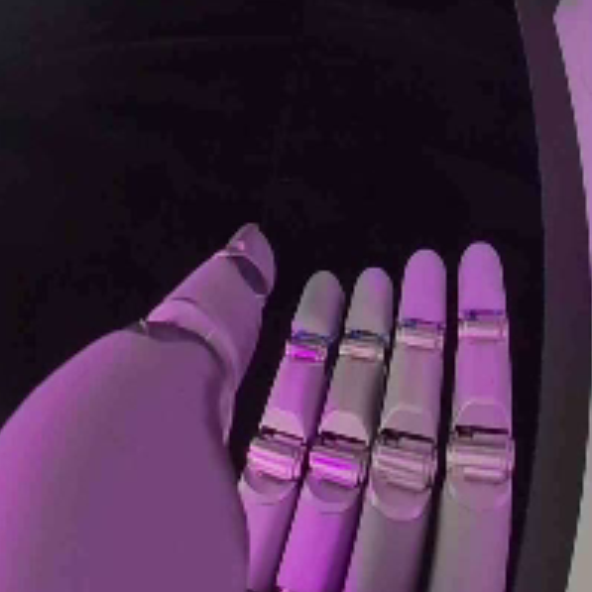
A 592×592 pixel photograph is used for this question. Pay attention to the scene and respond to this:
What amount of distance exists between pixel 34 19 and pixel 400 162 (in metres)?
0.986

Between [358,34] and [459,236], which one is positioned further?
[358,34]

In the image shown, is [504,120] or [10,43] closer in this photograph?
[504,120]

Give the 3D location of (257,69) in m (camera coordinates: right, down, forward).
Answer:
(-0.059, -0.342, 0.727)

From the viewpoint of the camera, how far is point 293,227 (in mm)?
627

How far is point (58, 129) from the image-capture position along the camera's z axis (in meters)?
0.735

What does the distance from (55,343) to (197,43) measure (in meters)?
0.553

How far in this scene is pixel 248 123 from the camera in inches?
27.29

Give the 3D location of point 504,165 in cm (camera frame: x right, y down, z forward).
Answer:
(34.2, -17.3, 62.2)

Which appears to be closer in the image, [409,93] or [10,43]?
[409,93]

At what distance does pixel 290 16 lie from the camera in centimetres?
76.3

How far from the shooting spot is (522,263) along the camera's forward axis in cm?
57.6

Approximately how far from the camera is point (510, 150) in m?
0.629

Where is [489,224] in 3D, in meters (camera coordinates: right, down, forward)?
(0.296, -0.091, 0.595)

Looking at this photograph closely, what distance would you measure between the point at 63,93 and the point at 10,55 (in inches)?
11.59

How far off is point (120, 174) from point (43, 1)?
644 millimetres

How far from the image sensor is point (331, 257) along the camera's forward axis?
607 mm

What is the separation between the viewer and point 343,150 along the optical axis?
0.661m

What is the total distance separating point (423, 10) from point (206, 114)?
46.3cm

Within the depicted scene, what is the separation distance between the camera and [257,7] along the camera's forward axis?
779mm

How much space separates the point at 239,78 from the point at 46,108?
0.444 m
